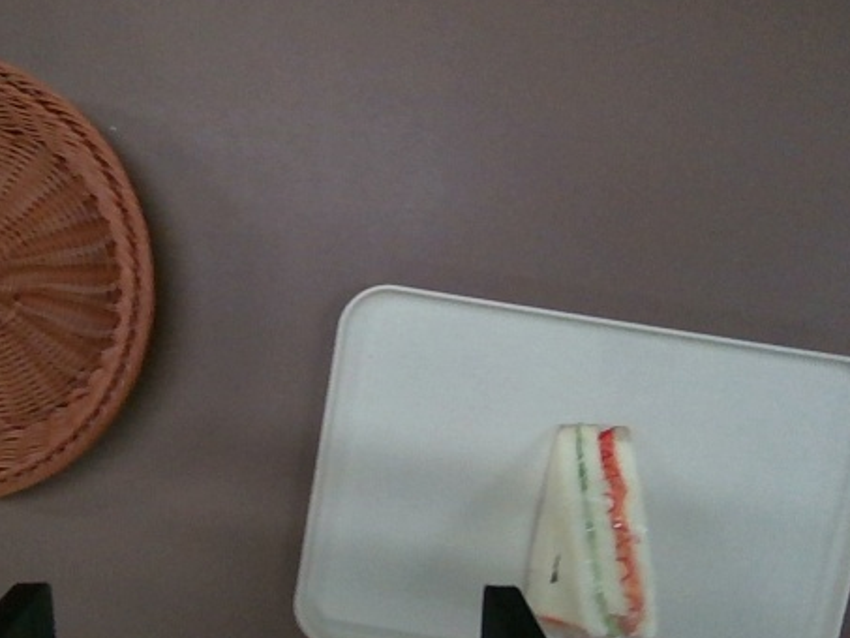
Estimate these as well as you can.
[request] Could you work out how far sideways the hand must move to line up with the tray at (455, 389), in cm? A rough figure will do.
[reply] right 10 cm
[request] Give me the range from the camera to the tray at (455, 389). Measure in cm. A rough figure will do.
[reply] 51 cm
